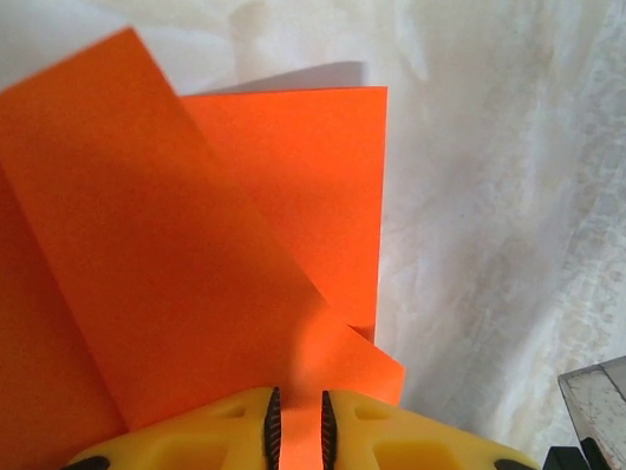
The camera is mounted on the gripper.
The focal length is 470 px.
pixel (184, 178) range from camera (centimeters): 6.9
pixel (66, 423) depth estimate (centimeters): 6.4
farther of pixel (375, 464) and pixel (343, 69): pixel (343, 69)
